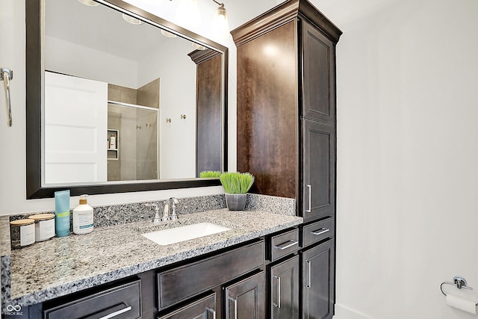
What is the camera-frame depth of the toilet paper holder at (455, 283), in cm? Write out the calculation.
Edge pixels: (439, 289), (467, 282)
Real span parallel to the image plane ≈ 16.2 cm
Apparent span = √((467 − 439)² + (289 − 282)²) = 29 px
Focal length ≈ 250 px
Depth = focal length × real span ÷ apparent span = 250 × 16.2 ÷ 29 = 139.7 cm
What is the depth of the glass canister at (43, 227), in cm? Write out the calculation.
Edge pixels: (41, 213), (41, 241)
Real span parallel to the image plane ≈ 11.3 cm
Apparent span = 241 − 213 = 28 px
Depth = focal length × real span ÷ apparent span = 250 × 11.3 ÷ 28 = 100.9 cm
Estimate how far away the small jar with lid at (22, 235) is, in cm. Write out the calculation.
Edge pixels: (22, 218), (22, 247)
Real span parallel to the image plane ≈ 10.8 cm
Apparent span = 247 − 218 = 29 px
Depth = focal length × real span ÷ apparent span = 250 × 10.8 ÷ 29 = 93.1 cm
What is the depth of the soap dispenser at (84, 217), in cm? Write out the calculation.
Edge pixels: (83, 195), (84, 234)
Real span parallel to the image plane ≈ 17.4 cm
Apparent span = √((84 − 83)² + (234 − 195)²) = 39 px
Depth = focal length × real span ÷ apparent span = 250 × 17.4 ÷ 39 = 111.5 cm
